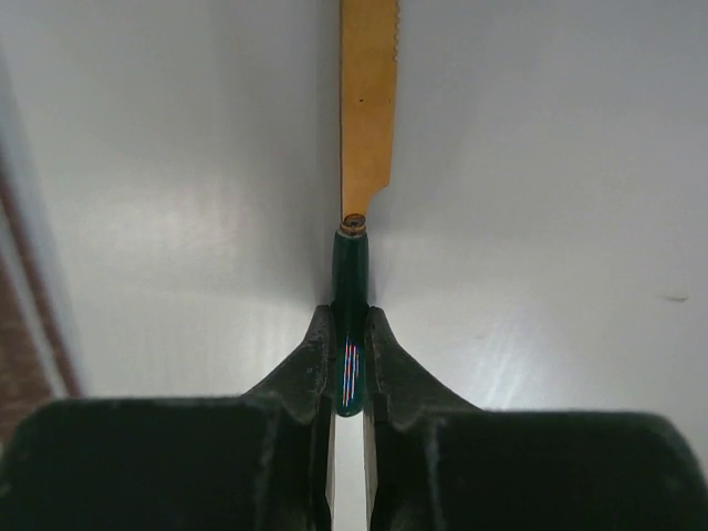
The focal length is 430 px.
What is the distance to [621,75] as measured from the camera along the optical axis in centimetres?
11.9

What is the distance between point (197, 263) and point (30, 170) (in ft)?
0.164

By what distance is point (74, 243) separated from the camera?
0.422ft

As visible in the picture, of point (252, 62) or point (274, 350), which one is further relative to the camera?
point (274, 350)

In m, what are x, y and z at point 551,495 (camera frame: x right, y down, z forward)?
(0.013, 0.016, 0.030)

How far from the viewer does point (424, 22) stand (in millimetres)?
107

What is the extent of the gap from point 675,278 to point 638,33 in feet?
0.311

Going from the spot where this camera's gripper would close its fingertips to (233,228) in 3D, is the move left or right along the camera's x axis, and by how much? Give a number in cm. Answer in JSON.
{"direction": "left", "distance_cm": 3.6}

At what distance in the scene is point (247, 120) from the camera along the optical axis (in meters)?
0.115

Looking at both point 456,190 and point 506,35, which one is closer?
point 506,35

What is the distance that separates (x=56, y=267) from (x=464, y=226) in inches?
5.04

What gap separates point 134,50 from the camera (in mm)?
103

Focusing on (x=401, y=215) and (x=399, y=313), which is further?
(x=399, y=313)

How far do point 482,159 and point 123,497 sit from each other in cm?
12.2

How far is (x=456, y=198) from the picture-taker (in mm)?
134

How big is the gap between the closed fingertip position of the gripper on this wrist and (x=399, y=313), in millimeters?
19

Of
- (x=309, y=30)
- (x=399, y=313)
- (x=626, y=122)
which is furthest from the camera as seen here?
(x=399, y=313)

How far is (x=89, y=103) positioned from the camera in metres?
0.108

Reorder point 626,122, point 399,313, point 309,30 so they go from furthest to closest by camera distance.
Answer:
point 399,313 > point 626,122 > point 309,30

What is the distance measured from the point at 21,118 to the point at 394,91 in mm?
95

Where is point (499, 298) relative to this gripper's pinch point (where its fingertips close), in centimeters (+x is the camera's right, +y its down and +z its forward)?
(5.4, -0.5, 0.9)

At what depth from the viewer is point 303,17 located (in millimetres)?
103

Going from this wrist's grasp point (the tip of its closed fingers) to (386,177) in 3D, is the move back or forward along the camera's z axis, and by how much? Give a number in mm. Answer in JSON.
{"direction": "back", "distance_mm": 26}

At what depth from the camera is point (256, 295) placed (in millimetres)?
146

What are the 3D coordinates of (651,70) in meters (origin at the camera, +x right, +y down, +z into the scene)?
(0.082, -0.054, 0.119)

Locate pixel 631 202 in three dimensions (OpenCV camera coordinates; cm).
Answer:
(9.1, -2.1, 14.2)

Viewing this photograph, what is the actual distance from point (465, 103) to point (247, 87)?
59mm
